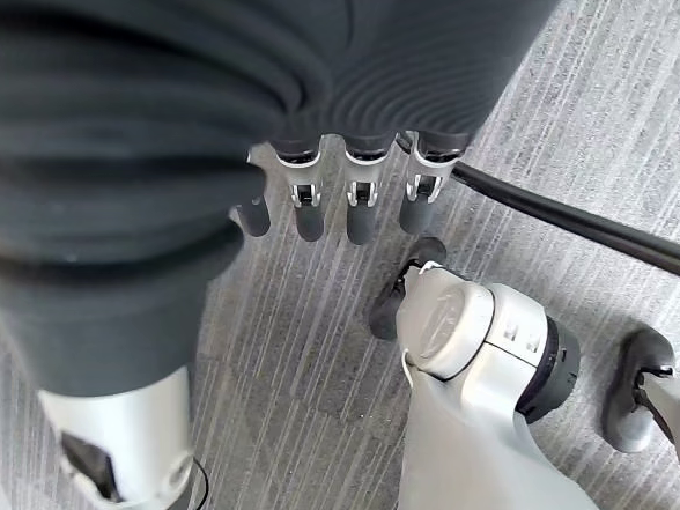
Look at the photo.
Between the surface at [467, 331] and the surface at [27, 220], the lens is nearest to the surface at [27, 220].
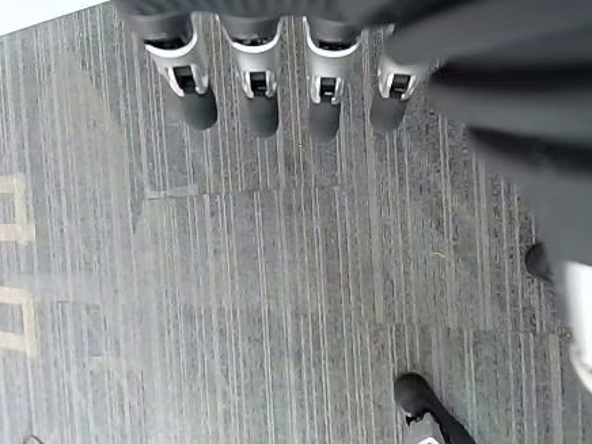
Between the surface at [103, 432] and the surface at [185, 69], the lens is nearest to the surface at [185, 69].
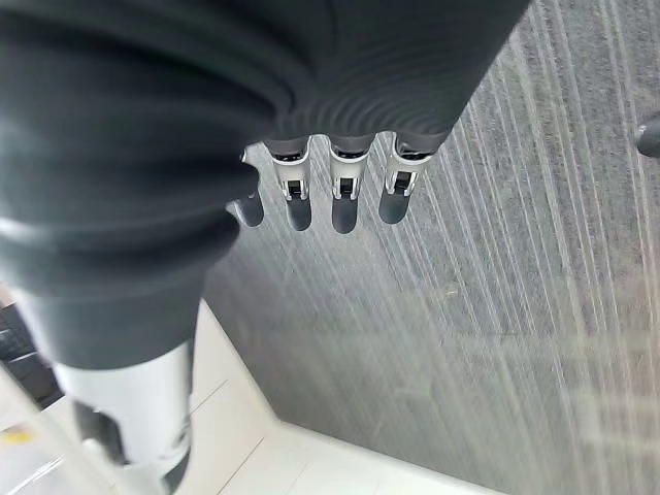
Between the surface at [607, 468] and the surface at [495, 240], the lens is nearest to the surface at [495, 240].
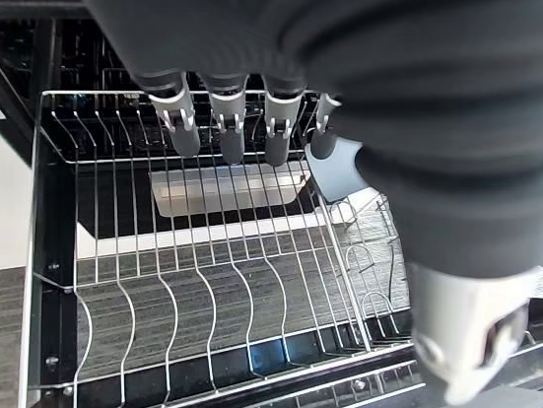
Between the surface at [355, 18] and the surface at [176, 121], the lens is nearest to the surface at [355, 18].
